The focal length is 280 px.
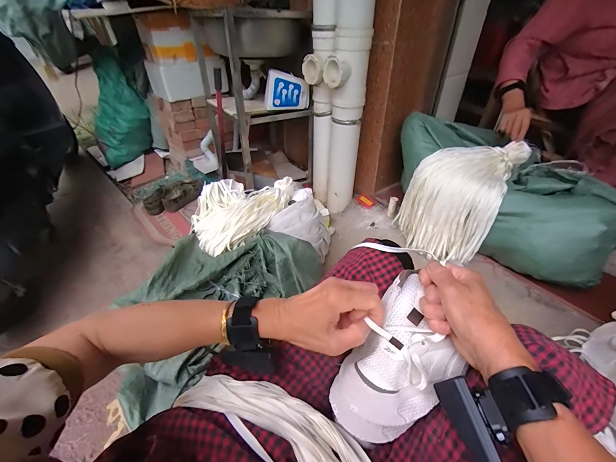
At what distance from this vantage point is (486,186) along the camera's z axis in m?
0.762

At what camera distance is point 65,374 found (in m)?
0.242

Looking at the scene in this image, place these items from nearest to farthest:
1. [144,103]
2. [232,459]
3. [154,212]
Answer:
[232,459] < [154,212] < [144,103]

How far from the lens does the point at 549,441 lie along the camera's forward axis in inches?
7.39

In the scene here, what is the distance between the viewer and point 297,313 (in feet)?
1.047

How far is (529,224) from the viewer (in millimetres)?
736

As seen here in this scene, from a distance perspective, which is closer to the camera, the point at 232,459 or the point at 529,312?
the point at 232,459

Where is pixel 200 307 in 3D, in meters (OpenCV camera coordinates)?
(-0.129, 0.091, 0.331)

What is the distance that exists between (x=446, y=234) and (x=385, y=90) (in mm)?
521

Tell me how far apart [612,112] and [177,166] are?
181.9cm

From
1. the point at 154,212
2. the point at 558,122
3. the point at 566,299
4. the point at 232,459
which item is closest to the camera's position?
the point at 232,459

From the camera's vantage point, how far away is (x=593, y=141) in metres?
0.916

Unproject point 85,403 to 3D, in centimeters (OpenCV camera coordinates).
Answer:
(-58.1, 45.0, 72.2)

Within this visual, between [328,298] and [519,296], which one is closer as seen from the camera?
[328,298]

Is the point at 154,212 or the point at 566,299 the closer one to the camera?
the point at 566,299

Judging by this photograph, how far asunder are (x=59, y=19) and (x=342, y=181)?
1320mm

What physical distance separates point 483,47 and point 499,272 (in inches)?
36.17

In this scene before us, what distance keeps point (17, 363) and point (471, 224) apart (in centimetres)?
92.1

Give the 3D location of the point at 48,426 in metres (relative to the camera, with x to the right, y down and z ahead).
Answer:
(-0.200, 0.151, 0.214)

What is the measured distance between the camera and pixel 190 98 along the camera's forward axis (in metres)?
1.361

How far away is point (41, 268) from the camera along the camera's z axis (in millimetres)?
872

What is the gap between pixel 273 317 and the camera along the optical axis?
32.4 centimetres

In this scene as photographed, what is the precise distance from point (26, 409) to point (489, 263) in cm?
103.0
